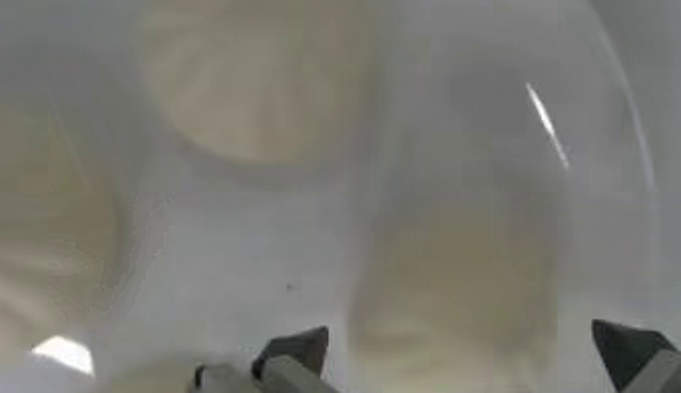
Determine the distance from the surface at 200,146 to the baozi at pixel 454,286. 11.0 centimetres.
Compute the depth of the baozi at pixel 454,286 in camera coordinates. 25.8 centimetres.
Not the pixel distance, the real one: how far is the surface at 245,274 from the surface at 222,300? 1.2 centimetres.
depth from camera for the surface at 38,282 23.4 centimetres.
